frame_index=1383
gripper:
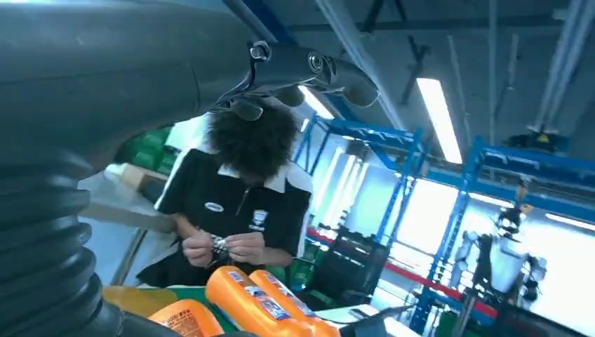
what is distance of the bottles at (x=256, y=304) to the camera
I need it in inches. 21in
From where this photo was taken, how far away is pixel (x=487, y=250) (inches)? 100in
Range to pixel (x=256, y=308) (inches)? 20in
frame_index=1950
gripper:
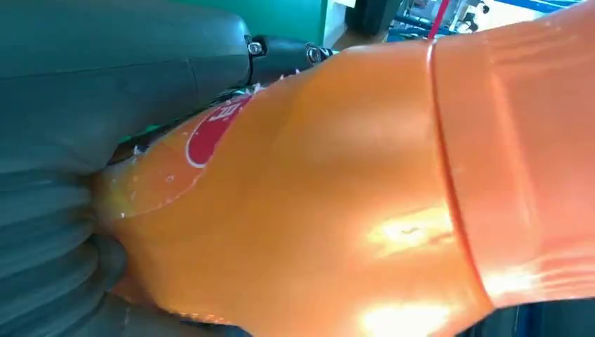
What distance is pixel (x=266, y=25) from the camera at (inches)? 21in
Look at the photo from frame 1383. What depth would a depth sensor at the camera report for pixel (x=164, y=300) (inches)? 21in
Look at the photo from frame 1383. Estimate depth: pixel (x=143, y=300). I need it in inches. 20in
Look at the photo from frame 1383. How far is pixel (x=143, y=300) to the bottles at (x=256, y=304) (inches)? 8in
